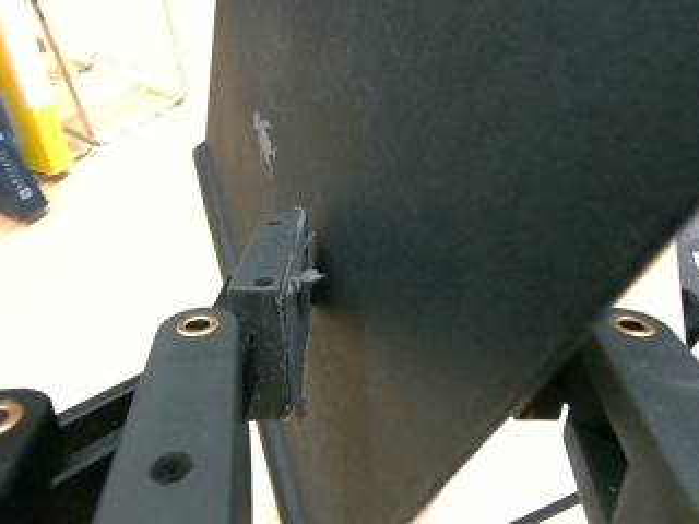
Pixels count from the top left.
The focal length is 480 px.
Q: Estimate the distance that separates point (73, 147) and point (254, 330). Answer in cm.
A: 28 centimeters.
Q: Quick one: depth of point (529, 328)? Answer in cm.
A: 5 centimeters.
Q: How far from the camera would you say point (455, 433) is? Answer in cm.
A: 7 centimeters.
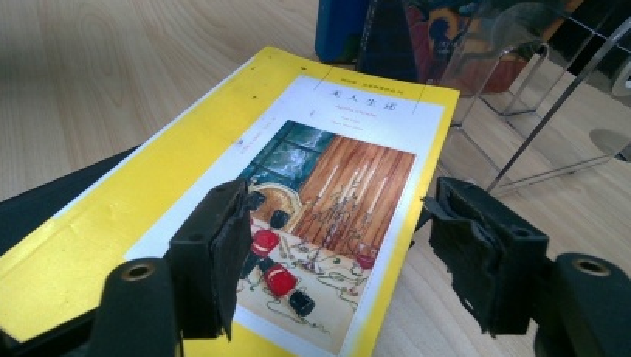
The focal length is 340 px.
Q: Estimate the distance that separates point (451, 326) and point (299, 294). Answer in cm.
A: 11 centimeters.
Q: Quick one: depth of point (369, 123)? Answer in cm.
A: 20 centimeters.
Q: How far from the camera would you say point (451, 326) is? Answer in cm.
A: 19 centimeters.
